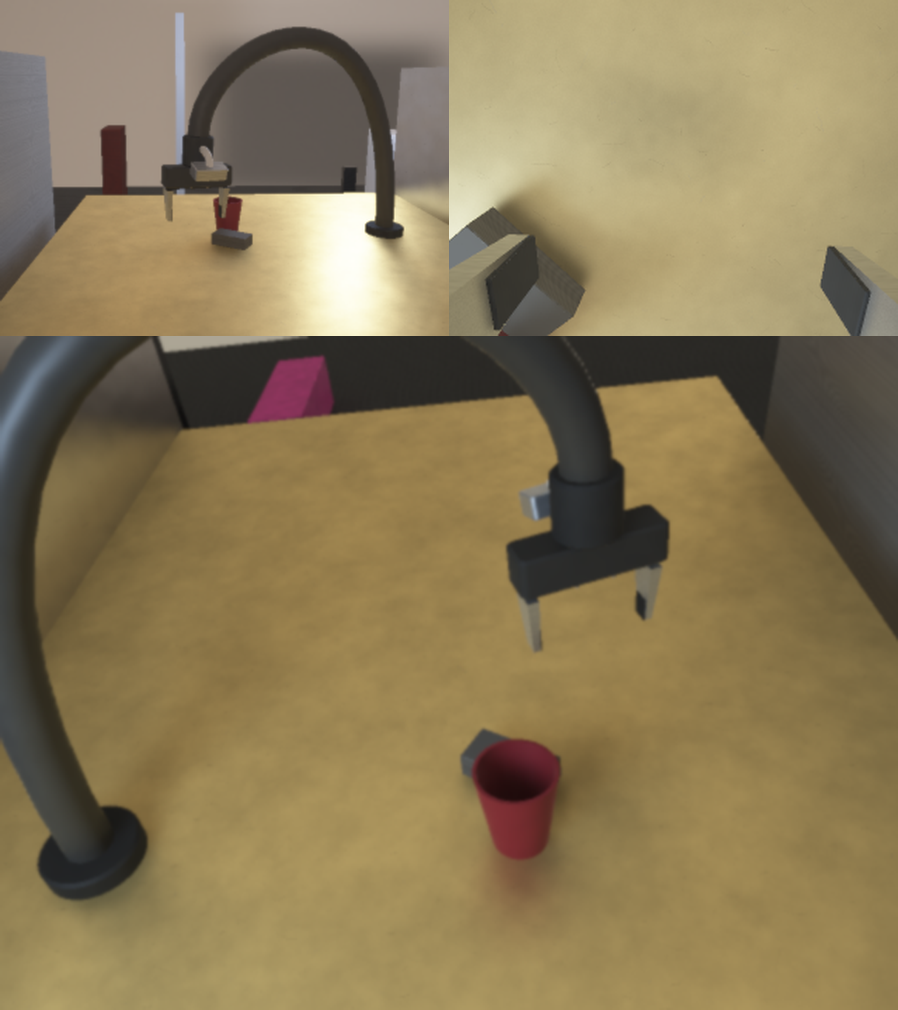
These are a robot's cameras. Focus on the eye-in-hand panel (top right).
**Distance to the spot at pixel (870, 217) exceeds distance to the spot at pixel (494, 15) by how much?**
0.028 m

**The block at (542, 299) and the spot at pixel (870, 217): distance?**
0.217 m

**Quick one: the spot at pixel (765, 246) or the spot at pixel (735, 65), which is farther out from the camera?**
the spot at pixel (765, 246)

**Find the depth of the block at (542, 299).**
0.190 m

